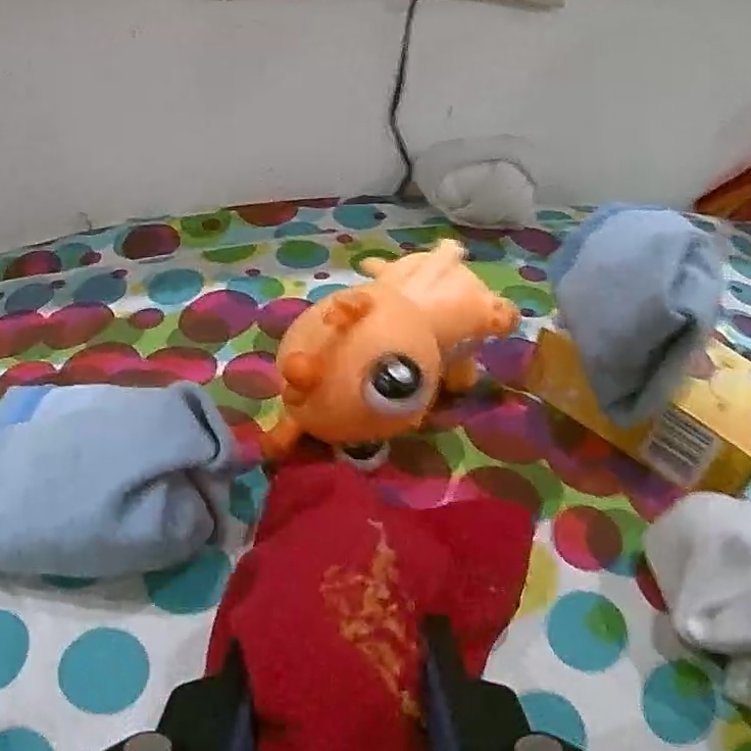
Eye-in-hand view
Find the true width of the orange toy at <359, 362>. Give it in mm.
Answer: ~43 mm
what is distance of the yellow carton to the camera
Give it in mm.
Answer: ~169 mm
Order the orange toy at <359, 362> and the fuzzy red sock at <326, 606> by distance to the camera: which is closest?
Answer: the fuzzy red sock
